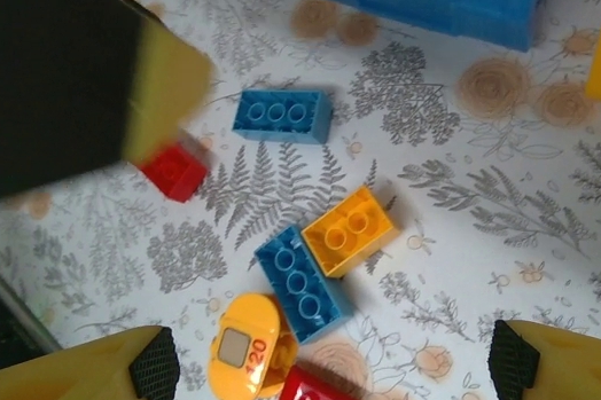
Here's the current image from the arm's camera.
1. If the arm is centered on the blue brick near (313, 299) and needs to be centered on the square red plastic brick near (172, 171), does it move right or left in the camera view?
left
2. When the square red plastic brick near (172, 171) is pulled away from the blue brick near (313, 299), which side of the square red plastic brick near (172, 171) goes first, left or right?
left
